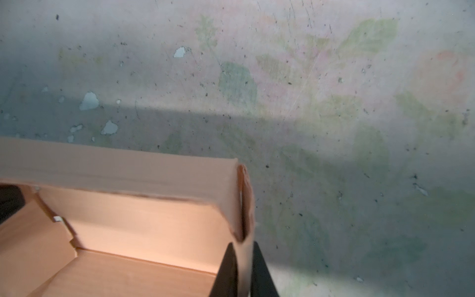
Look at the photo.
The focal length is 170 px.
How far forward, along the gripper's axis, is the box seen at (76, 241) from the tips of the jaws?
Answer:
Ignoring sideways offset, the box is ahead of the fingertips along the tool axis by 0.033 m.
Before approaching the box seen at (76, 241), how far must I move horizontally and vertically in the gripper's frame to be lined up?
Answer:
To line the gripper up with the box seen at (76, 241) in its own frame, it should move 0.135 m left and 0.034 m down.
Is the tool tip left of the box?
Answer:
no
